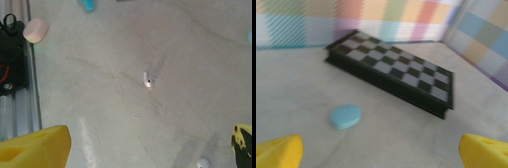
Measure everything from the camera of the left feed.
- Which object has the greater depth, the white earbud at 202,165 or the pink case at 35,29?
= pink case
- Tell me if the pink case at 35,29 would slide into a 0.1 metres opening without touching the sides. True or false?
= True
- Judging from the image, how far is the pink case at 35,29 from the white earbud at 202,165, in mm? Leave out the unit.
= 439
